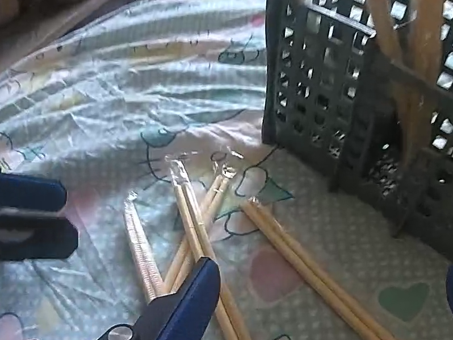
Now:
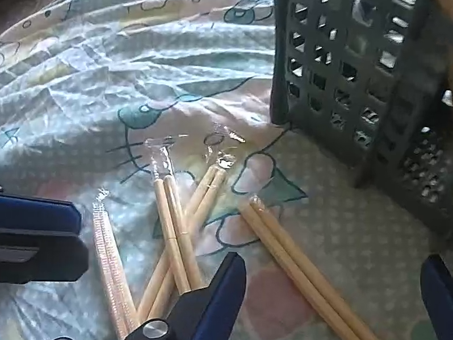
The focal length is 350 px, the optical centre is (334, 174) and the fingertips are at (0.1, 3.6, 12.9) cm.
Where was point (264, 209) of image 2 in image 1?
[261, 207]
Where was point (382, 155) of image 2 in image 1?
[349, 163]
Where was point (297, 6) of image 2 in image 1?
[283, 53]
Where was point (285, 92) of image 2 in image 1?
[273, 119]
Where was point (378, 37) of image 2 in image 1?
[343, 76]
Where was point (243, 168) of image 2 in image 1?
[242, 178]
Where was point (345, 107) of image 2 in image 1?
[321, 128]
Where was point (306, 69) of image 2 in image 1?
[289, 101]
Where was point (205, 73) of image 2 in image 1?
[207, 105]
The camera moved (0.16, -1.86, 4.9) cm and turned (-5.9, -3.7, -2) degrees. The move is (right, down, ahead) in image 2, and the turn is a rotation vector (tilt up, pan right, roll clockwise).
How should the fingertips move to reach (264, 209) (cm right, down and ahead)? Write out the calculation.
Same point in image 1: (261, 207)
Lens distortion: small
Corrected for the turn = (261, 207) rotated by (5.9, 3.7, 2) degrees = (284, 169)
Parallax in y = 169 - 209 = -40 px
Pixels from centre = 169 - 174 = -5 px
Depth = (focal length × move down - pixels from centre × move ahead) / parallax = (350 × (-1.86) - (-5) × 4.9) / (-40) = (-651 - (-24.5)) / (-40) = -626.5 / (-40) = 15.7 cm
Right of the camera = (x - centre x) × depth / focal length = (264 - 334) × 15.7 / 350 = -3.1 cm
Down from the camera = (y - centre y) × depth / focal length = (209 - 174) × 15.7 / 350 = 1.6 cm
From the fingertips = (right, down, depth) - fingertips = (-3.1, 1.6, 15.7) - (0.1, 3.6, 12.9) = (-3.2, -2.0, 2.8) cm
If I closed now, would that point be between the fingertips? no
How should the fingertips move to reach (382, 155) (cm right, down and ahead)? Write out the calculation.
Same point in image 1: (349, 163)
Lens distortion: small
Corrected for the turn = (349, 163) rotated by (5.9, 3.7, 2) degrees = (373, 127)
Parallax in y = 127 - 155 = -28 px
Pixels from centre = 127 - 174 = -47 px
Depth = (focal length × move down - pixels from centre × move ahead) / parallax = (350 × (-1.86) - (-47) × 4.9) / (-28) = (-651 - (-230.3)) / (-28) = -420.7 / (-28) = 15.0 cm
Right of the camera = (x - centre x) × depth / focal length = (382 - 334) × 15.0 / 350 = 2.1 cm
Down from the camera = (y - centre y) × depth / focal length = (155 - 174) × 15.0 / 350 = -0.8 cm
From the fingertips = (right, down, depth) - fingertips = (2.1, -0.8, 15.0) - (0.1, 3.6, 12.9) = (2.0, -4.4, 2.1) cm
If I closed now, would that point be between the fingertips? no
